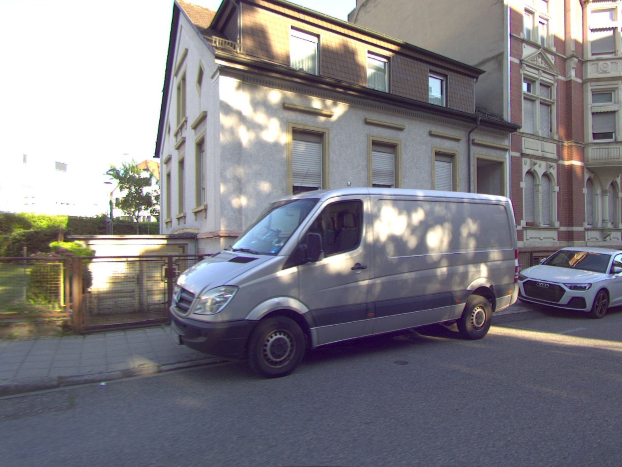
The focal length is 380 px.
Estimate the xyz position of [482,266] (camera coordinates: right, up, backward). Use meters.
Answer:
(2.84, -0.53, -6.28)

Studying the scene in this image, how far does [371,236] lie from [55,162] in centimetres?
4719

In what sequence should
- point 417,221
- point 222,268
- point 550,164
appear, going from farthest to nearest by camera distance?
point 550,164
point 417,221
point 222,268

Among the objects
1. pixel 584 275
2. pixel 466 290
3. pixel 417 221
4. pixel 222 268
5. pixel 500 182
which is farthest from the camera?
pixel 500 182

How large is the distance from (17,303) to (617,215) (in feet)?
81.2

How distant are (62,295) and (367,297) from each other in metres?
5.56

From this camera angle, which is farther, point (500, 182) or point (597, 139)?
point (597, 139)

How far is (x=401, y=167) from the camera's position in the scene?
12.7 metres

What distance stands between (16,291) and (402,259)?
23.7 ft

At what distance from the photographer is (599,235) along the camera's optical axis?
18666 mm

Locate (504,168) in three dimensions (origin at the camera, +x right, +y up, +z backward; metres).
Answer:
(7.87, 2.53, -15.44)

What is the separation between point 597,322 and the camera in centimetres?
726

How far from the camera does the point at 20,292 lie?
737cm

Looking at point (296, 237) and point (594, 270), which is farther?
point (594, 270)

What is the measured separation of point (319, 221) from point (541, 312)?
610 centimetres

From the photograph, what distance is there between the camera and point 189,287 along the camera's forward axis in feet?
14.5

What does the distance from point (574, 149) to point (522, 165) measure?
12.8ft

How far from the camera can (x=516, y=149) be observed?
1588 centimetres

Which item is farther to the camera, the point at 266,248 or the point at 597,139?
the point at 597,139

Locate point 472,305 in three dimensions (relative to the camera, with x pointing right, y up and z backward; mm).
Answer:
(2681, -1146, -6286)

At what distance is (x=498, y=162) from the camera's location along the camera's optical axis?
50.6 feet

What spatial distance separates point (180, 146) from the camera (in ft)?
46.6

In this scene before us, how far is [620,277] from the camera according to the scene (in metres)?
8.69
